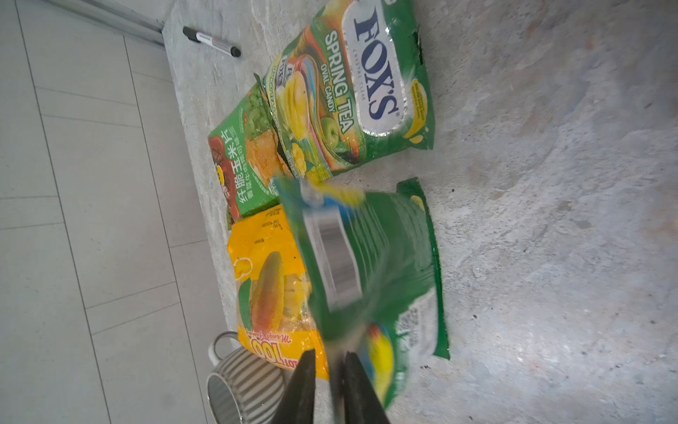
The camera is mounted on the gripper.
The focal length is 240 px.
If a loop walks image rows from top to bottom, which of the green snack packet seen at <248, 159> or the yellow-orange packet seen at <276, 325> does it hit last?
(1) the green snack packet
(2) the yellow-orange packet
2
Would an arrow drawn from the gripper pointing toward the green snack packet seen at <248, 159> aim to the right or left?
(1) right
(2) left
2
